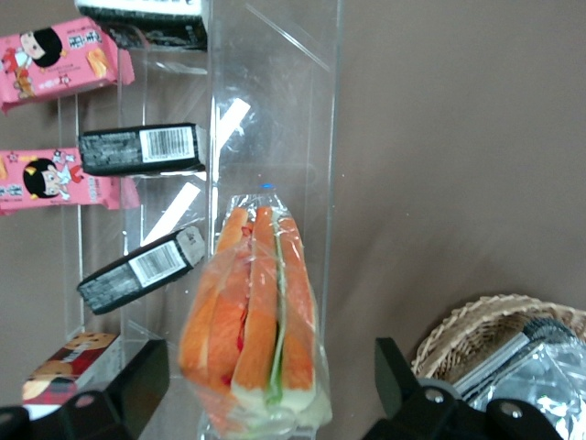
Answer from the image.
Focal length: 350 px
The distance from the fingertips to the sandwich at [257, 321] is 0.8 inches.
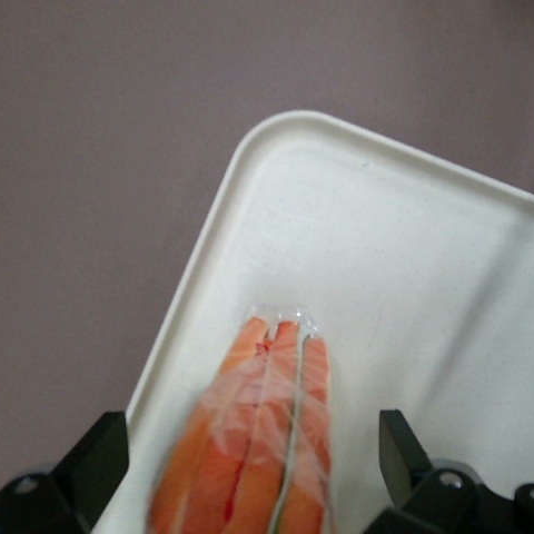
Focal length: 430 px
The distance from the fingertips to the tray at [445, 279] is 4.3 inches.
